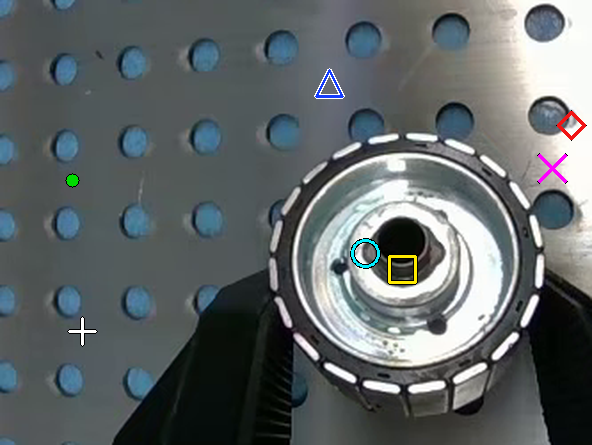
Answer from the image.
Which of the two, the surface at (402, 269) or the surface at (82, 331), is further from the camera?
The surface at (82, 331).
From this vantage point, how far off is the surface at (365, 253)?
About 93mm.
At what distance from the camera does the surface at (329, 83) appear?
About 145mm.
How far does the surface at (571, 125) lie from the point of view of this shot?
About 129mm.
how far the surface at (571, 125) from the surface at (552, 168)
About 9mm.
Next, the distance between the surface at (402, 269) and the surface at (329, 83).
About 66mm.
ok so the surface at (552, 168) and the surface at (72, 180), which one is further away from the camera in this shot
The surface at (72, 180).
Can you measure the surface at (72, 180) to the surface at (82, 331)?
About 35mm.
